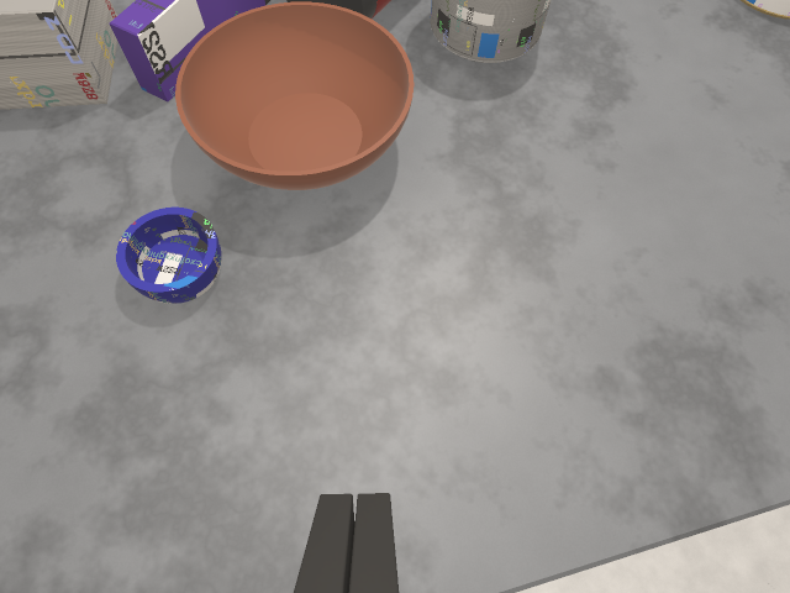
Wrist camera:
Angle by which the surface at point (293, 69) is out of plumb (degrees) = 44
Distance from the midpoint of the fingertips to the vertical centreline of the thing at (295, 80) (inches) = 8.7
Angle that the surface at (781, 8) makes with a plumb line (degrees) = 1
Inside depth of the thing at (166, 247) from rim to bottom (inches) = 0.6
